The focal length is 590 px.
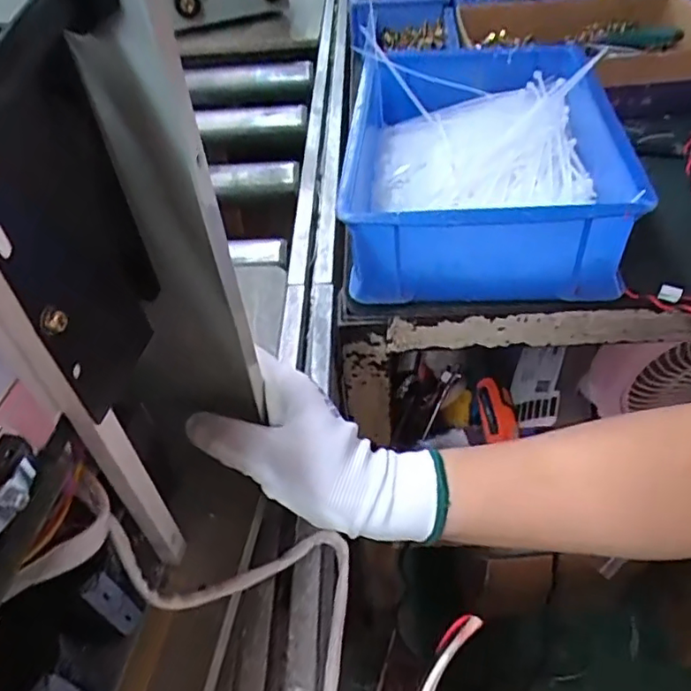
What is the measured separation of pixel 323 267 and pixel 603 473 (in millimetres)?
288

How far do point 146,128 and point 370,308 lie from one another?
249 millimetres

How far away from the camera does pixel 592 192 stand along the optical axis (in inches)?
18.02

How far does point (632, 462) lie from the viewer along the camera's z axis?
1.016 feet

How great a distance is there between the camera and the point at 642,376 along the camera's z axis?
2.197ft

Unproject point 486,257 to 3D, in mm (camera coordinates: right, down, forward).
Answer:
(97, -61, 404)

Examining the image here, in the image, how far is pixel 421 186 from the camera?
489 millimetres

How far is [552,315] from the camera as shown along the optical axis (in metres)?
0.44

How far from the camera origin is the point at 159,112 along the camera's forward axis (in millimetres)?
213

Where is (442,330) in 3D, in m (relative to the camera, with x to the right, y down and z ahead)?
(0.074, -0.012, 0.450)

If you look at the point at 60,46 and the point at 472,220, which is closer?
the point at 60,46

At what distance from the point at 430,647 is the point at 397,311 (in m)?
0.75

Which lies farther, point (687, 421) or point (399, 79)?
point (399, 79)

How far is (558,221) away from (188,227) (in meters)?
0.24

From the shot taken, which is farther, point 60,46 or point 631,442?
point 631,442

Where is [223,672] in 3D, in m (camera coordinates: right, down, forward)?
(-0.061, 0.163, 0.292)

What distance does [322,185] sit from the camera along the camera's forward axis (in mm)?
629

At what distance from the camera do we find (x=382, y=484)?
316mm

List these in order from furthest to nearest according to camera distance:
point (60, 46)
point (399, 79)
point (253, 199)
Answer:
1. point (253, 199)
2. point (399, 79)
3. point (60, 46)

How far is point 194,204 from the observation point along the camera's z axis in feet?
0.79

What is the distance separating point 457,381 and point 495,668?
1.680ft

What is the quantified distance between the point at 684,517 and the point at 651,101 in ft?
1.69

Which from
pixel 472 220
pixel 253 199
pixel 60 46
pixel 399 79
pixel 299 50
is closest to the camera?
pixel 60 46
